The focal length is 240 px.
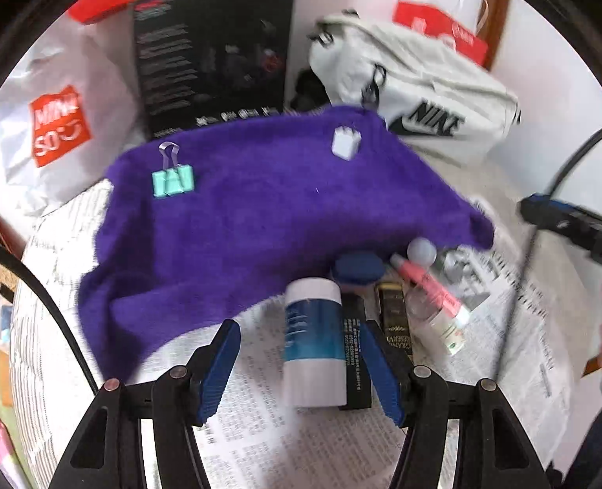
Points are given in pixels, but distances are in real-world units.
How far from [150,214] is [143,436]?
19.0 cm

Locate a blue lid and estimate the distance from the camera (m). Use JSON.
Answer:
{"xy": [357, 267], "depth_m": 0.151}

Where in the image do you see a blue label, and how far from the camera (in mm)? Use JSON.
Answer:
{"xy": [314, 343], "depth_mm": 119}

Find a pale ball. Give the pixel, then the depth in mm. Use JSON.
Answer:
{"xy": [421, 251], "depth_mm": 181}

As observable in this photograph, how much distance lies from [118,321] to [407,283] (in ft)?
0.702

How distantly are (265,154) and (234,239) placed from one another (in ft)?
0.431

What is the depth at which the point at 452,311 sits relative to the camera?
0.161m

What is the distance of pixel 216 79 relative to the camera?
256 millimetres

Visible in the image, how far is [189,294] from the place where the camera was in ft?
0.421

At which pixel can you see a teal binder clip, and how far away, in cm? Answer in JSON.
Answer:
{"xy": [173, 181], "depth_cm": 21.2}

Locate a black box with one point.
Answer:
[357,343]

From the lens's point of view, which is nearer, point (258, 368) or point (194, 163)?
point (258, 368)

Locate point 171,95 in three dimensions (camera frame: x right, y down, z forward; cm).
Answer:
(-17.1, -20.5, 24.4)

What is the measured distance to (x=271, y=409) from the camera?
0.398 ft

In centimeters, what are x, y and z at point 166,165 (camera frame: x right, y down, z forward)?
(-13.6, -8.3, 20.9)

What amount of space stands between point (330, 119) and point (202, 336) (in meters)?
0.292

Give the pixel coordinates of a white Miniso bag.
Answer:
(61, 124)

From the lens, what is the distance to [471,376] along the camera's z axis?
0.134m

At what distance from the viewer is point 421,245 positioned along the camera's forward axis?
181 millimetres

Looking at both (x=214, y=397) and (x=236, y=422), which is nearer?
(x=214, y=397)

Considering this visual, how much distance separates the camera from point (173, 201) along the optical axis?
21.1 centimetres

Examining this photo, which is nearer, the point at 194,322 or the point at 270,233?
the point at 194,322

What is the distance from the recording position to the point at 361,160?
0.283 m
